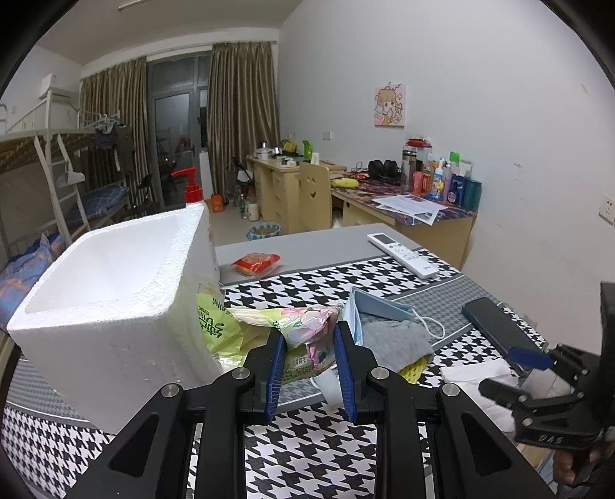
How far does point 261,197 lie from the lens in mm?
2641

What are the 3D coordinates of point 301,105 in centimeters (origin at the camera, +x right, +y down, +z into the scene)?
(-10.1, -198.4, 240.6)

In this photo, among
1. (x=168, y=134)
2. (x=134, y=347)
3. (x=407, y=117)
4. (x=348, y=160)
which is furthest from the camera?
(x=168, y=134)

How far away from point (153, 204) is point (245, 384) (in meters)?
3.518

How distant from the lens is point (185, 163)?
3.186m

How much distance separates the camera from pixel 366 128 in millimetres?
1514

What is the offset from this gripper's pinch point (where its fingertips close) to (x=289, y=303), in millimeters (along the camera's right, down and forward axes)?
(-30, 20, 222)

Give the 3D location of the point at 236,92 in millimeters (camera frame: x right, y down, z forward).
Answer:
(-1118, -2706, 2793)

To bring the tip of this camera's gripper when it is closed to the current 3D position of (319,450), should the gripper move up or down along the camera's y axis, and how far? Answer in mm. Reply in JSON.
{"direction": "down", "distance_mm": 131}

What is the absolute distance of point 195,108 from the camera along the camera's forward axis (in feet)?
9.166

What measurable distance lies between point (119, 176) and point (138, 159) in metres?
0.399

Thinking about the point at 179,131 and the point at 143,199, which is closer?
the point at 143,199

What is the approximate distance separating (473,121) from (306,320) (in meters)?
1.247

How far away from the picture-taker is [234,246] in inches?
20.31

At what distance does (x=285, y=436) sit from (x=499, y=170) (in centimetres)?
119.1

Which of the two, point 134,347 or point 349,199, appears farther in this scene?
point 349,199

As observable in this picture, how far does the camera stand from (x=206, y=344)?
0.368 ft

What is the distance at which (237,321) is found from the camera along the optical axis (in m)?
0.112

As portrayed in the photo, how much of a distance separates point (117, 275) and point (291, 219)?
171.9 centimetres

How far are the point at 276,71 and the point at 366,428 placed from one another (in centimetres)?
430.8

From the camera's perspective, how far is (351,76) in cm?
143.8

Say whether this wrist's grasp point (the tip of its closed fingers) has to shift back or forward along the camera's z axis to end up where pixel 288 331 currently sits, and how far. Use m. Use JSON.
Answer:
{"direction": "back", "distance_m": 0.022}

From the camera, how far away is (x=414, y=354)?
225 millimetres

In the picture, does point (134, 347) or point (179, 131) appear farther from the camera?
point (179, 131)

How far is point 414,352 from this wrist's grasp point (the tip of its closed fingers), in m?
0.160

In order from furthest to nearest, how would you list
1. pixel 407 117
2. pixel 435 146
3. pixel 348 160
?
pixel 348 160
pixel 407 117
pixel 435 146

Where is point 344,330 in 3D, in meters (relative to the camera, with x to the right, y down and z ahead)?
(0.016, 0.030, 0.108)
